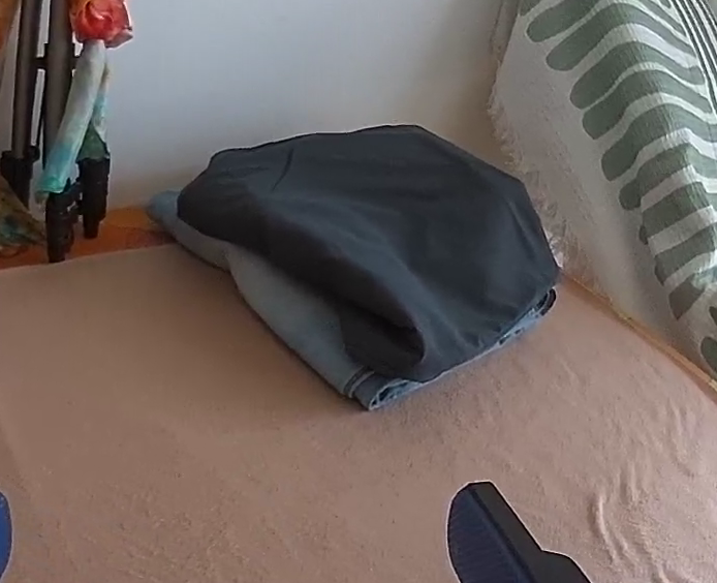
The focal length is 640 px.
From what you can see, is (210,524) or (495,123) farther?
(495,123)

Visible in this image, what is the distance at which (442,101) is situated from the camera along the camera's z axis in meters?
0.708

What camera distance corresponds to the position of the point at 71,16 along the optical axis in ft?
1.132

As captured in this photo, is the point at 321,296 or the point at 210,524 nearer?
the point at 210,524

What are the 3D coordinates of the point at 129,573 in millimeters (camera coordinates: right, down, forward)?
(-106, 137, 272)

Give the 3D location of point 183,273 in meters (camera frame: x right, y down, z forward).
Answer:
(-0.137, -0.015, 0.487)

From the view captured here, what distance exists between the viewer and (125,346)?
40.2cm

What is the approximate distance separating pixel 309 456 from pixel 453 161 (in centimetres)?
27.4

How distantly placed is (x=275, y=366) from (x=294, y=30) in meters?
0.288

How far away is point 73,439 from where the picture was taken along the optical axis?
32.7cm

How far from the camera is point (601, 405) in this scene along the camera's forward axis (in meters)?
0.474

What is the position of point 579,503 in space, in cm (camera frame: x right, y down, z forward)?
(14.9, 13.4, 38.3)

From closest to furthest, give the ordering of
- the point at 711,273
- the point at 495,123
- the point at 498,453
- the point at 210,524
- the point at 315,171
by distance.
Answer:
the point at 210,524
the point at 498,453
the point at 315,171
the point at 711,273
the point at 495,123

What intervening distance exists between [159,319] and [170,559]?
0.637 ft

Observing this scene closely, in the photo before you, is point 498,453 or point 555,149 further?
point 555,149

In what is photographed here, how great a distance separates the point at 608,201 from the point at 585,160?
51mm

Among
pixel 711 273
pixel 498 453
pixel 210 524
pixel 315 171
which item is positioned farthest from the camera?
pixel 711 273

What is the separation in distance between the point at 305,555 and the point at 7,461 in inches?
6.72

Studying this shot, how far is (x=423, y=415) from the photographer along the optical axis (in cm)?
42.2

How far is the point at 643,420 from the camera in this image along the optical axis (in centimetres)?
47.2

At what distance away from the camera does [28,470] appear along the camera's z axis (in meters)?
0.301

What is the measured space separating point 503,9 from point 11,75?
0.560m

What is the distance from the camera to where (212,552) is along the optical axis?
29.6cm
